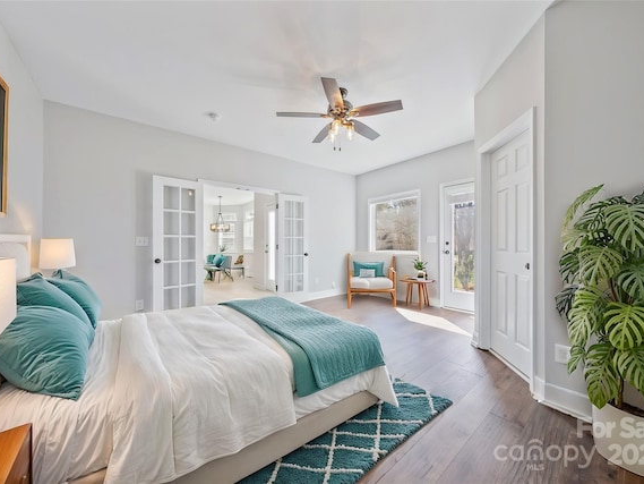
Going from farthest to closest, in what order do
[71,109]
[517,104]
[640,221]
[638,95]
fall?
[71,109] → [517,104] → [638,95] → [640,221]

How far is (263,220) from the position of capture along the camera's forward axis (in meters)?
6.68

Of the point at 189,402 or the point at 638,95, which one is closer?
the point at 189,402

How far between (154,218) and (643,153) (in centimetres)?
455

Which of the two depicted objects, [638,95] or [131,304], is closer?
[638,95]

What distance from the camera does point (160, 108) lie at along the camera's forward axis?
131 inches

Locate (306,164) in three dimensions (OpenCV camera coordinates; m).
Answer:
(-0.30, -1.48, 5.49)

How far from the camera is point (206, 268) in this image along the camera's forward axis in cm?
782

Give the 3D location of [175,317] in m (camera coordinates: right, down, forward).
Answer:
(-1.11, 0.58, 2.21)

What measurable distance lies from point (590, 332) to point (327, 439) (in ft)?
5.08

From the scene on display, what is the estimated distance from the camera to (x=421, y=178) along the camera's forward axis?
16.8 ft

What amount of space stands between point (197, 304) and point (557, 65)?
4.55m

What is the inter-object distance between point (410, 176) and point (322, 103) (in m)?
2.76

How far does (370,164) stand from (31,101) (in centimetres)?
465

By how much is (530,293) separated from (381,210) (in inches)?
159

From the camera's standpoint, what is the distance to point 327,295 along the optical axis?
5819 mm

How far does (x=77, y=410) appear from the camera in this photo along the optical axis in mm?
1099

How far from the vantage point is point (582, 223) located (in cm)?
160

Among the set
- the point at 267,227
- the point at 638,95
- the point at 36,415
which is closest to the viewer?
the point at 36,415

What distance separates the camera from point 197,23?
2058mm

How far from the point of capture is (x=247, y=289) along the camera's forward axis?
6683mm

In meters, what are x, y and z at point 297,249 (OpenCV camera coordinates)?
(-0.46, 0.15, 5.42)

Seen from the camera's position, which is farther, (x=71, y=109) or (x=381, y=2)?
(x=71, y=109)
